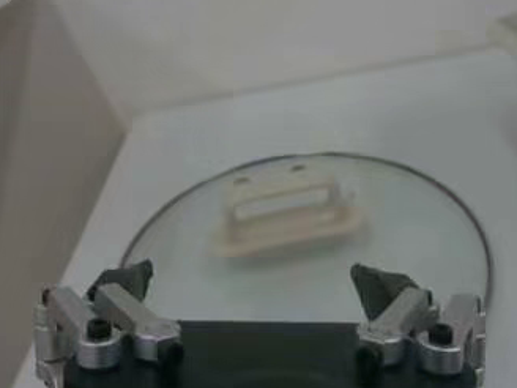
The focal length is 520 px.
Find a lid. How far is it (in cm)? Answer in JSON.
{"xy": [256, 240], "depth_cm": 37.3}
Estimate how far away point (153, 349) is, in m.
0.146
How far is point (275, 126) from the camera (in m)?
0.580
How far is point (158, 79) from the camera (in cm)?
67.4
